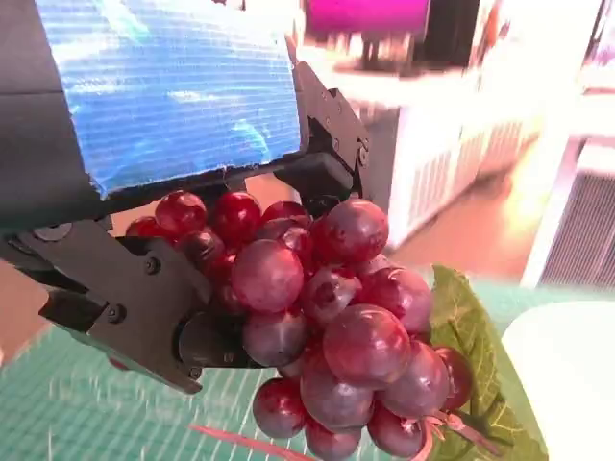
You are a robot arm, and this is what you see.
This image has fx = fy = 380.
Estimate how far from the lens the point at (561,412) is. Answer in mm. 215 mm
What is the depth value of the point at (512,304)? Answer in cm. 32.1 cm
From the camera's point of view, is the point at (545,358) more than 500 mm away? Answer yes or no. no
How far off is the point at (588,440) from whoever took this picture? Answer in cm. 20.5 cm
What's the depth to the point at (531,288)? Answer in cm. 34.5 cm
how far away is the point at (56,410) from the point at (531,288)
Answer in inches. 15.1 in
